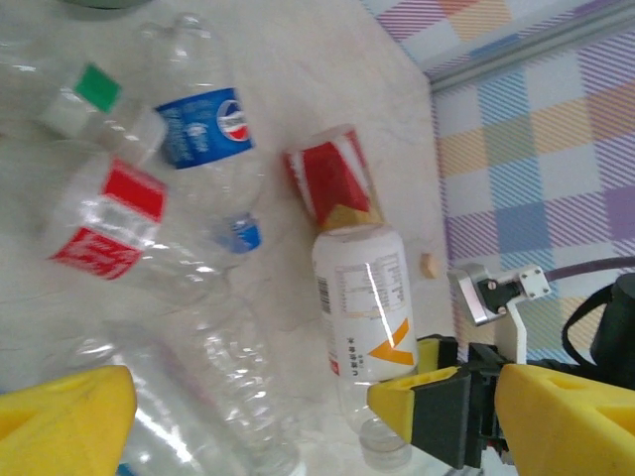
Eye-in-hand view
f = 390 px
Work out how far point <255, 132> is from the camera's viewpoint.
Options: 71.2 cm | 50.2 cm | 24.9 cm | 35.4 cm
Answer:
35.4 cm
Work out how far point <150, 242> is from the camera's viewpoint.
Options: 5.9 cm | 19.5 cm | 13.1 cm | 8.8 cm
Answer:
19.5 cm
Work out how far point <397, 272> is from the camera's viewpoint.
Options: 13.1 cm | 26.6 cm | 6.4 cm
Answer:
26.6 cm
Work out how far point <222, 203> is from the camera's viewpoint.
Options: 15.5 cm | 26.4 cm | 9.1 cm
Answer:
26.4 cm
